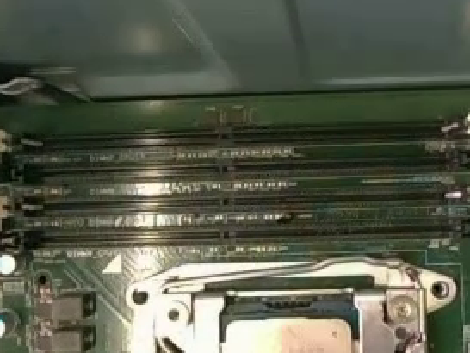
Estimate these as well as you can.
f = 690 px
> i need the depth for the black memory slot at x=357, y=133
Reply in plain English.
Roughly 215 mm.
